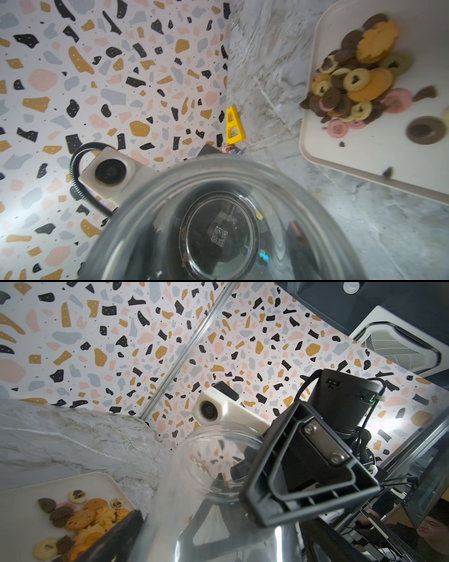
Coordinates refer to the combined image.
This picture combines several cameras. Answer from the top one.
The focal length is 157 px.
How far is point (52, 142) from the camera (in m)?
0.46
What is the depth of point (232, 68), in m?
0.57
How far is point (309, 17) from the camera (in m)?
0.33
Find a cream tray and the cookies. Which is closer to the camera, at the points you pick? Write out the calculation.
Cream tray: pixel (364, 154), depth: about 24.9 cm
Cookies: pixel (360, 82), depth: about 22.4 cm
Compare the depths: 22.4 < 24.9
Closer to the camera: cookies
